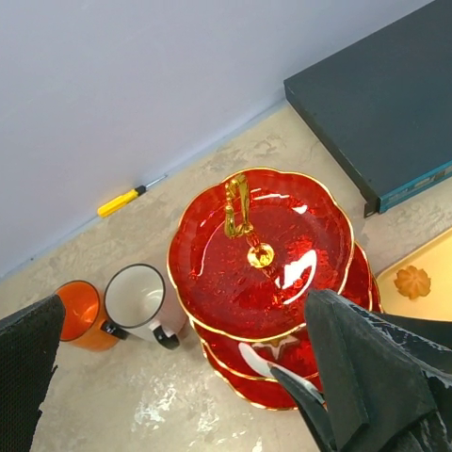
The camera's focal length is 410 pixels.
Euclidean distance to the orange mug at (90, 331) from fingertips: 0.436 m
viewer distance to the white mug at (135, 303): 0.572 m
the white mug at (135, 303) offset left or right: 0.101 m left
